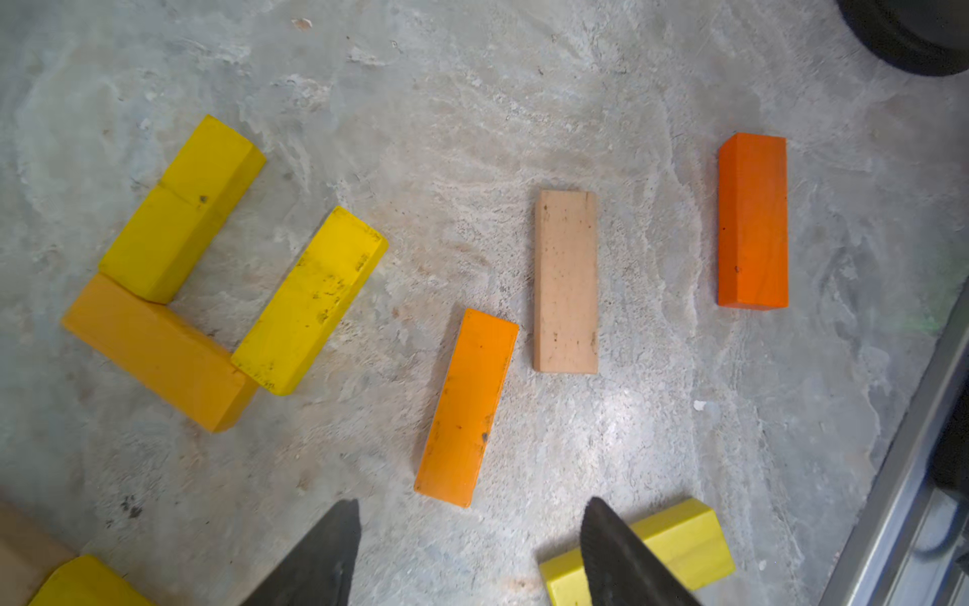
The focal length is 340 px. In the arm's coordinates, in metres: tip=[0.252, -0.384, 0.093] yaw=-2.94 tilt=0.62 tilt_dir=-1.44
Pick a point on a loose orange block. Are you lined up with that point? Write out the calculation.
Loose orange block: pixel (467, 409)
Spot straight below the gripper: (464, 452)
Gap right in the picture ≈ 0.002 m
Gap up in the picture ≈ 0.018 m
Picture right, in the arm's axes = (cos(yaw), sin(yaw)) = (cos(-2.94), sin(-2.94)) = (-0.980, -0.200)
Picture up, in the arm's axes = (-sin(yaw), cos(yaw)) = (0.200, -0.980)
Move = gap right · picture right + gap up · picture up = 0.002 · (-0.980, -0.200) + 0.018 · (0.200, -0.980) = (0.002, -0.018) m
New position = tip + move = (0.252, -0.384) + (0.002, -0.018) = (0.254, -0.402) m
Distance to move = √(0.002² + (-0.018)²) = 0.018 m
Lined up (within 0.02 m)? 0.018 < 0.02, so yes
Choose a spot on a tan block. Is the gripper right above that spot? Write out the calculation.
Tan block: pixel (567, 283)
Spot straight below the gripper: (464, 452)
Gap right in the picture ≈ 0.051 m
Gap up in the picture ≈ 0.076 m
Picture right, in the arm's axes = (cos(yaw), sin(yaw)) = (cos(-2.94), sin(-2.94)) = (-0.980, -0.200)
Picture up, in the arm's axes = (-sin(yaw), cos(yaw)) = (0.200, -0.980)
Move = gap right · picture right + gap up · picture up = 0.051 · (-0.980, -0.200) + 0.076 · (0.200, -0.980) = (-0.035, -0.085) m
New position = tip + move = (0.252, -0.384) + (-0.035, -0.085) = (0.217, -0.469) m
Distance to move = √((-0.035)² + (-0.085)²) = 0.092 m
Lined up (within 0.02 m)? 0.092 ≥ 0.02, so no
